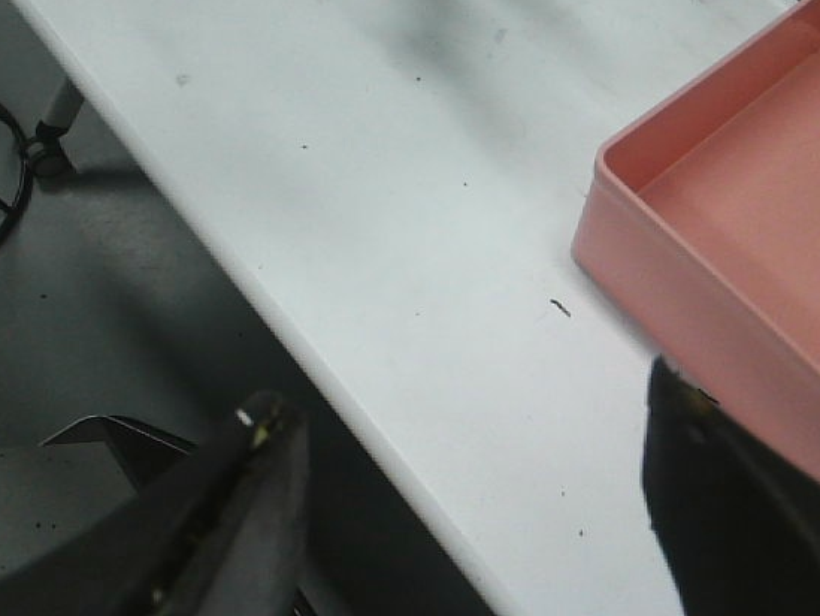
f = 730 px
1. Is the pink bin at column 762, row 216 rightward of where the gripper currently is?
Yes.
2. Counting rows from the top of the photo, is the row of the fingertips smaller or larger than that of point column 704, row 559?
Smaller.
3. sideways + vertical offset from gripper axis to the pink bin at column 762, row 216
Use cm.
19.4 centimetres to the right / 8.4 centimetres down.
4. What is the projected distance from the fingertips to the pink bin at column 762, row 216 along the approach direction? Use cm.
36.2 centimetres.
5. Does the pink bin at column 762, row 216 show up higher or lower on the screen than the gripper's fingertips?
Higher.
